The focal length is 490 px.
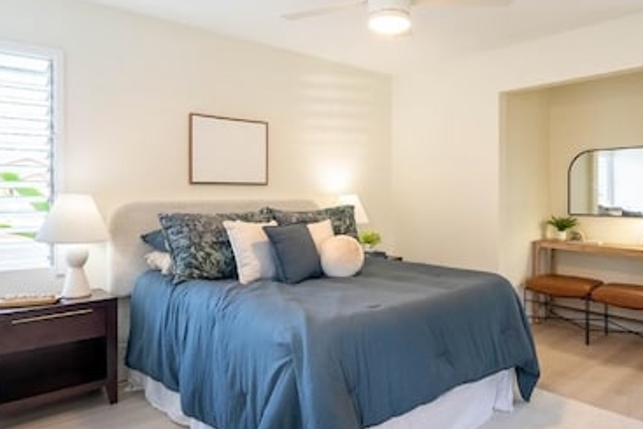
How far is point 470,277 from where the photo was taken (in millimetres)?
2815

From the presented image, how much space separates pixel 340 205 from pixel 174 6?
1971mm

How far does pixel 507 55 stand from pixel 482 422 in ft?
9.53

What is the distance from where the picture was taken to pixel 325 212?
377 centimetres

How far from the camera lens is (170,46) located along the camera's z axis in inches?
147

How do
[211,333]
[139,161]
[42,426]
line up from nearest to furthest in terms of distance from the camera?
[211,333] → [42,426] → [139,161]

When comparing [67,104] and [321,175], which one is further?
[321,175]

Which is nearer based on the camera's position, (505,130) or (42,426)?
(42,426)

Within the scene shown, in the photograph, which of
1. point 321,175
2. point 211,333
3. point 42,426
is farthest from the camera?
point 321,175

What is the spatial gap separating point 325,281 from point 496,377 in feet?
3.73

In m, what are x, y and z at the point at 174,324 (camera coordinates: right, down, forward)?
(-0.77, 0.59, 2.84)

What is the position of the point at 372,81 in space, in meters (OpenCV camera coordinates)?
(0.54, -1.37, 4.93)

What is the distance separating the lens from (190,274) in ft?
9.90

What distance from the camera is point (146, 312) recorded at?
10.3 ft

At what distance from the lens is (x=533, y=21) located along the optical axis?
10.8 feet

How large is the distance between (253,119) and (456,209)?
6.59 feet

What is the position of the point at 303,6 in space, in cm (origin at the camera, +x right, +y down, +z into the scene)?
(-10, -139, 326)

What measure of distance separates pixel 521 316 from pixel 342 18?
234cm

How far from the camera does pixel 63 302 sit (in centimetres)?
303

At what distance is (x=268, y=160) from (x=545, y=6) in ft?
8.06

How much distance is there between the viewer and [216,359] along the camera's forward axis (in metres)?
2.36

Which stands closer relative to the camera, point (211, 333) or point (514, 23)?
point (211, 333)

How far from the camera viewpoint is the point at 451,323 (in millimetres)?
2393
